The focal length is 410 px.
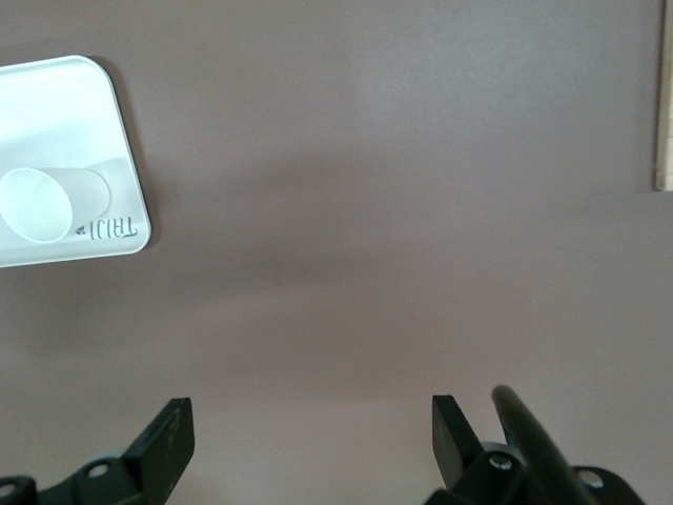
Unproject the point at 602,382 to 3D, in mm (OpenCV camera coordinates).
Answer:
(329, 160, 504)

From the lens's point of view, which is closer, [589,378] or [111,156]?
[111,156]

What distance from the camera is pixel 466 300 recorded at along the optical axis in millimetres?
483

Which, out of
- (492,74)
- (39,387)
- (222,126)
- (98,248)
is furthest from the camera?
(39,387)

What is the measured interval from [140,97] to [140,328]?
0.29 m

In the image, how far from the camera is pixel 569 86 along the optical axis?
0.41 metres

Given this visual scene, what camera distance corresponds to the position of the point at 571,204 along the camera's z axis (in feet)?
1.44

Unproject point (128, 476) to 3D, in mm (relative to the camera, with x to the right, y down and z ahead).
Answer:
(-55, 58, 105)

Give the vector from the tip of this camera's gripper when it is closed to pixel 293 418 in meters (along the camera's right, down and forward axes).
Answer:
(-0.051, 0.165, 0.393)

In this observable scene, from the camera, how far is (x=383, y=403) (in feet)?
1.76

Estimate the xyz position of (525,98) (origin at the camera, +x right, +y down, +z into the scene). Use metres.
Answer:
(0.190, -0.159, 0.411)

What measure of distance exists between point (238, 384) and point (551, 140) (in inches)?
18.90

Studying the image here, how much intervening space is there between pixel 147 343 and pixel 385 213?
0.36 m

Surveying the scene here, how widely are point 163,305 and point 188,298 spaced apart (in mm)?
37

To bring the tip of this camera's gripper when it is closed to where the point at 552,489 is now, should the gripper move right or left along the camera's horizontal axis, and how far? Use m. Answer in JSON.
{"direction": "right", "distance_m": 0.059}

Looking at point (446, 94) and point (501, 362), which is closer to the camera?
point (446, 94)

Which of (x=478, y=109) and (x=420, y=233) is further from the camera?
(x=420, y=233)

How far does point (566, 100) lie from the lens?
0.41 m

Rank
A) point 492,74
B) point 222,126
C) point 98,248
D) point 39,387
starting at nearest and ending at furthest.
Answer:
point 492,74 < point 222,126 < point 98,248 < point 39,387

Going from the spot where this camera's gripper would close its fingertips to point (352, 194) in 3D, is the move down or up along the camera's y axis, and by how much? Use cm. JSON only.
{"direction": "up", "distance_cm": 12.7}

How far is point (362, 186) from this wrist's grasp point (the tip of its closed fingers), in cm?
32.0

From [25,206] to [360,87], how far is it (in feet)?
1.23

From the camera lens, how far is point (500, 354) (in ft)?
1.65

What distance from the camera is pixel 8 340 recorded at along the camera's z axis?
1.819 feet

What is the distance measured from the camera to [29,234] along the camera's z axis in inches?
16.51

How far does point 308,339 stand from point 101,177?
313 millimetres

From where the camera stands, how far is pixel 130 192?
473mm
